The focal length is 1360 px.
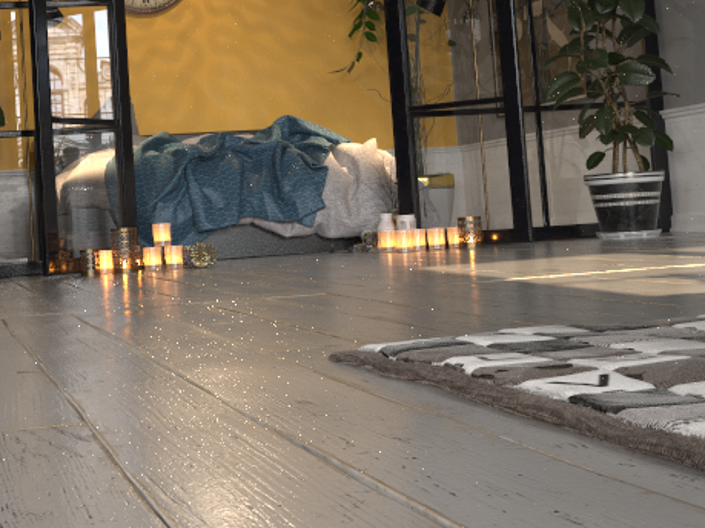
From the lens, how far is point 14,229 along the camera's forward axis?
593cm

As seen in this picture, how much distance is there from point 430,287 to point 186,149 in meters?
3.42

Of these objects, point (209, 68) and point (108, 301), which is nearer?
point (108, 301)

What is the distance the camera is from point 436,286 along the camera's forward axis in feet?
11.3

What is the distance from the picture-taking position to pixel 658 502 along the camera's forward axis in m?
0.91

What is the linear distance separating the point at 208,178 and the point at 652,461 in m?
5.67

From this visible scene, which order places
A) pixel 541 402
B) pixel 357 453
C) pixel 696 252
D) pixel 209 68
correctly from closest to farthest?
1. pixel 357 453
2. pixel 541 402
3. pixel 696 252
4. pixel 209 68

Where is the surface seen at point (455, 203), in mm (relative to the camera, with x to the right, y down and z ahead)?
(471, -283, 6343)

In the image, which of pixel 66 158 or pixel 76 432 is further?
pixel 66 158

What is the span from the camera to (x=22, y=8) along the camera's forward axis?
5912 mm

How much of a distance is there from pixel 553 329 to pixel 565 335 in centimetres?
11

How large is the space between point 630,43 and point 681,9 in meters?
0.33

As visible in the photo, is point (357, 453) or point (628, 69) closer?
point (357, 453)

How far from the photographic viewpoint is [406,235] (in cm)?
614

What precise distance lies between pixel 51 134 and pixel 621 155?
2845mm

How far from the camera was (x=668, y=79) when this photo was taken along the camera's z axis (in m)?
6.77

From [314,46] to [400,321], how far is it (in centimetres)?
683

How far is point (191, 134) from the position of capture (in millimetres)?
8734

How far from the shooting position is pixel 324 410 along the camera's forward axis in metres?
1.40

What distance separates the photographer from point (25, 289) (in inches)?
186

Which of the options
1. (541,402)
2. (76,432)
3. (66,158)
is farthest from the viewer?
(66,158)

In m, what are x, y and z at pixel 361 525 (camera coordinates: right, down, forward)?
(0.00, 0.16, 0.89)

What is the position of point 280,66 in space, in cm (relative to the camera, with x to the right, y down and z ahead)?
(-48, -131, 900)
